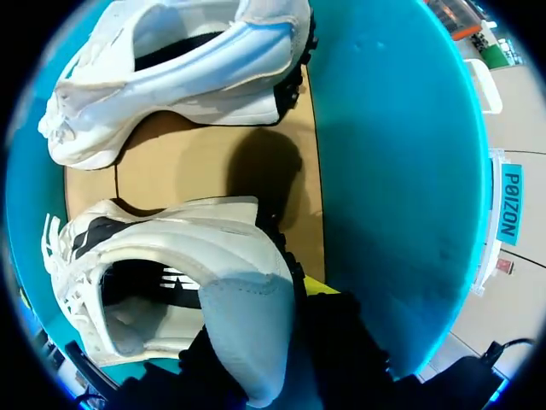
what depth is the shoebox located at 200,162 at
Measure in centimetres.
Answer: About 13.8 cm.
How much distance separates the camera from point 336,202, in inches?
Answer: About 5.2 in.
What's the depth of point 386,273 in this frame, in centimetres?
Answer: About 7.8 cm.
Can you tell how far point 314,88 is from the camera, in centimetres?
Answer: About 13.3 cm.
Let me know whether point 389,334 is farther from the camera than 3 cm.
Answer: Yes.
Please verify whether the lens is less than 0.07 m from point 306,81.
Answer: No.
